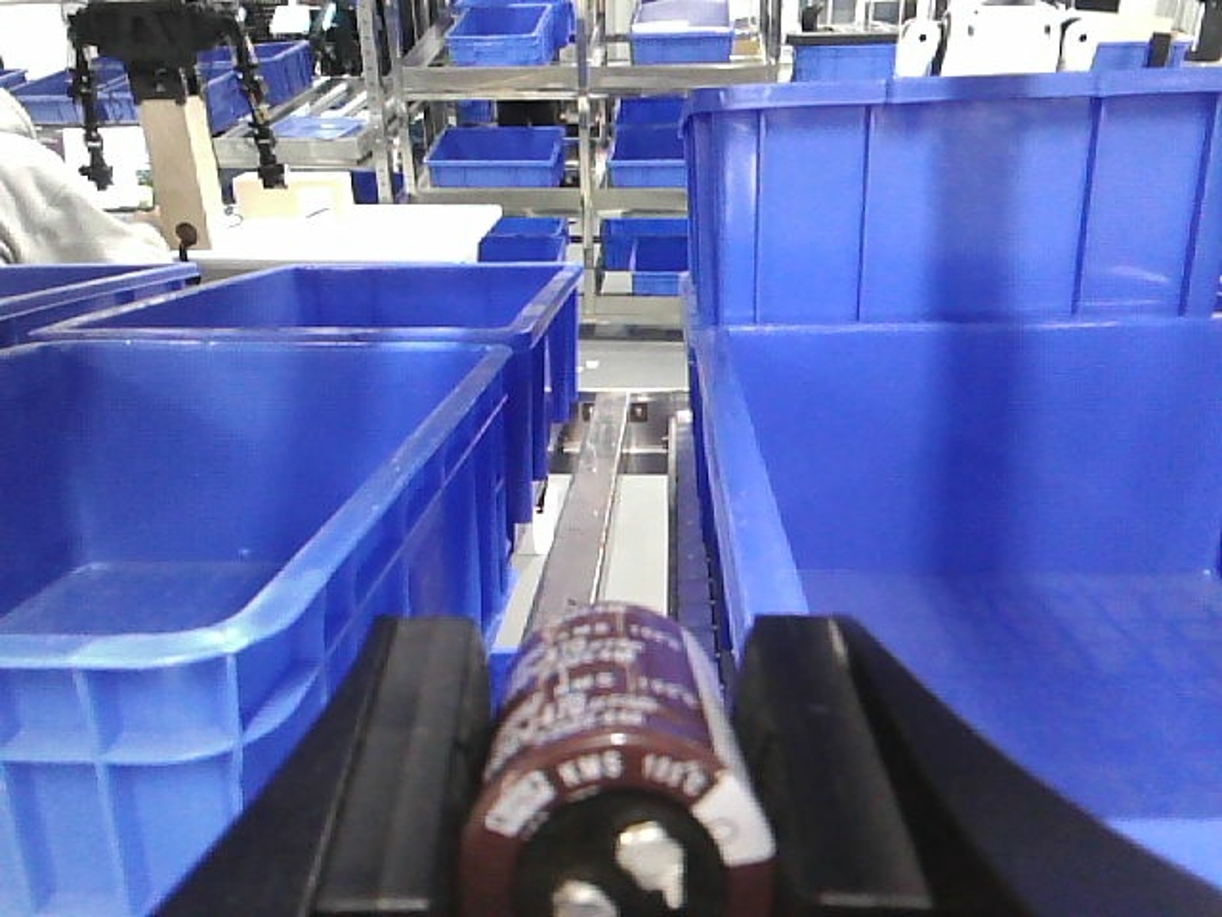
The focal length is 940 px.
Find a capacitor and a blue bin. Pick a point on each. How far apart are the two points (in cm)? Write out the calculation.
Capacitor: at (621, 784), depth ≈ 8.8 cm
Blue bin: at (955, 497), depth ≈ 58.6 cm
Gap in the image plane ≈ 21.5 cm
Depth gap = 58.6 - 8.8 = 49.8 cm
Distance = √(gap in the image plane² + depth gap²) = √(21.5² + 49.8²) = 54.2 cm
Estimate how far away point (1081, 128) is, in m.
0.540
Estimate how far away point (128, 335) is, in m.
0.625
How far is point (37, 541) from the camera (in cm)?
60.9
